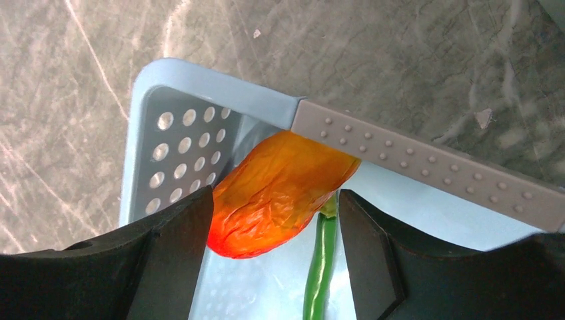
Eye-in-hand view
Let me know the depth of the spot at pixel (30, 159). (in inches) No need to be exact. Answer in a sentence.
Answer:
The depth is 11 inches.
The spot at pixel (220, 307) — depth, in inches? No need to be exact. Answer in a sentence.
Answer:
The camera is 9 inches from the spot at pixel (220, 307).
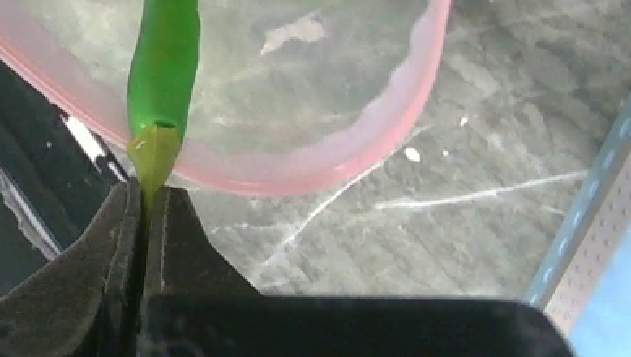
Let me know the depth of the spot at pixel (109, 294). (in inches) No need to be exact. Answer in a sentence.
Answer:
The depth is 3 inches.
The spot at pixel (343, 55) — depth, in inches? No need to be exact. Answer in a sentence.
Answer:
The camera is 14 inches from the spot at pixel (343, 55).
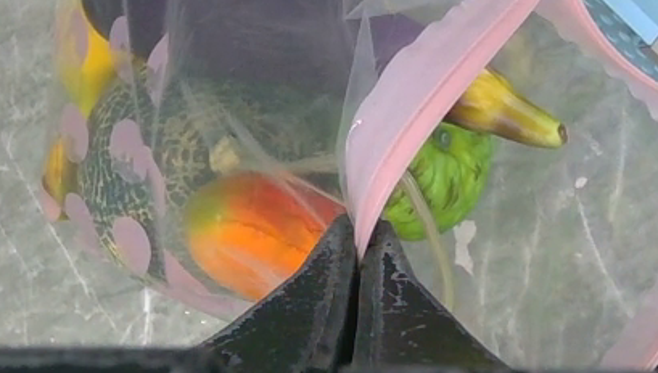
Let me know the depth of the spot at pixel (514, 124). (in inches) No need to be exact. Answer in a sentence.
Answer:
The depth is 9 inches.
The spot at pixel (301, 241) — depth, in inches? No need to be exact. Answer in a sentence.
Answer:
The camera is 8 inches from the spot at pixel (301, 241).
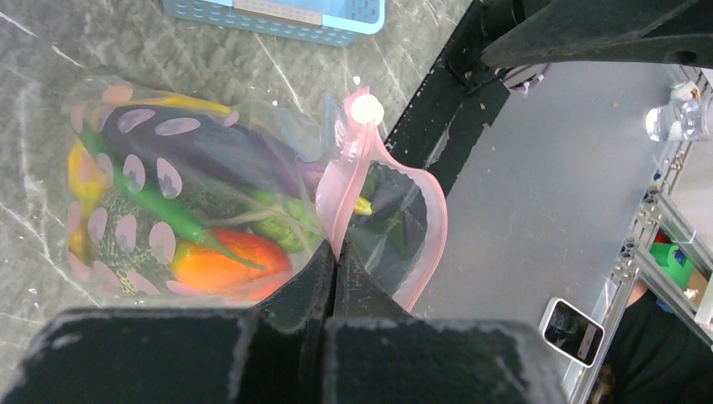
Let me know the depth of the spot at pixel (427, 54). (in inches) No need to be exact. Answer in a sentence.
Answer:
The depth is 19 inches.
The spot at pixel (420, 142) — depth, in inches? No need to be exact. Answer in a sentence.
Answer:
The camera is 19 inches from the spot at pixel (420, 142).
